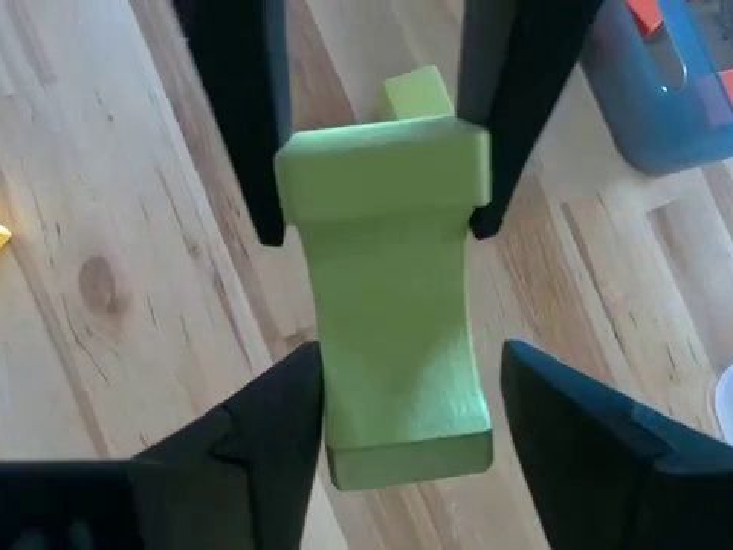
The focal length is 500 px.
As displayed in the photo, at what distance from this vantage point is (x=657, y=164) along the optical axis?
10.63 inches

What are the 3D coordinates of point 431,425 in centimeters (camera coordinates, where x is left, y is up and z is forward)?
(-1.3, -2.9, 9.5)

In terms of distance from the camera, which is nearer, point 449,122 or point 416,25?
point 449,122

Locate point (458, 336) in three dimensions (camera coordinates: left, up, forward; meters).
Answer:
(-0.018, -0.012, 0.096)

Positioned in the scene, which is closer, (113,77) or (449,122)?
(449,122)

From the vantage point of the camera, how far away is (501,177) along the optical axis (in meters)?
0.085

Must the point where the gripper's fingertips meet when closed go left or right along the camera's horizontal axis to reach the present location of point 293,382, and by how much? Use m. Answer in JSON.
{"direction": "left", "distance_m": 0.024}

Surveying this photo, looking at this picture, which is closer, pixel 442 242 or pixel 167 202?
pixel 442 242

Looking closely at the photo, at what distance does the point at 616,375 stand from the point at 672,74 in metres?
0.155

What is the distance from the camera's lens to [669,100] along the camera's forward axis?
0.232 m

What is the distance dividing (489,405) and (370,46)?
206mm

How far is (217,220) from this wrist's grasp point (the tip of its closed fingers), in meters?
0.177

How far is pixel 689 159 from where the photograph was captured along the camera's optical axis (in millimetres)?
252

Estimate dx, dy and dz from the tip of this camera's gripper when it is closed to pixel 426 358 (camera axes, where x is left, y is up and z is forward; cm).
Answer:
(0.0, 0.2, -1.2)

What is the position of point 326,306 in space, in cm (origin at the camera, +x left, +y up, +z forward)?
(0.8, -0.6, 9.5)

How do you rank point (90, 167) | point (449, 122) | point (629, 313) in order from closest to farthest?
point (449, 122)
point (90, 167)
point (629, 313)

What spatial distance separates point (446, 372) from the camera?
0.318ft

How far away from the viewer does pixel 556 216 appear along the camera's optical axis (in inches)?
10.84

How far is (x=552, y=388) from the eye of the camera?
80 millimetres

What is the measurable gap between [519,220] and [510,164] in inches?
7.84

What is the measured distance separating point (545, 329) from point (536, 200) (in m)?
0.071

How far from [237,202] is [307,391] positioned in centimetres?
19.0

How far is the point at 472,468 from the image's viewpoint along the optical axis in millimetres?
98

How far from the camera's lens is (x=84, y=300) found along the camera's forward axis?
24.5cm

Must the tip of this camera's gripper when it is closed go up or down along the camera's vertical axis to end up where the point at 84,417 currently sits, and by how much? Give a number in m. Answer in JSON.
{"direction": "down", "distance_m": 0.051}

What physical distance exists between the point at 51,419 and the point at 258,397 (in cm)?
21.7

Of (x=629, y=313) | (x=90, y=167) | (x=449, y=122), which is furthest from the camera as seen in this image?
(x=629, y=313)
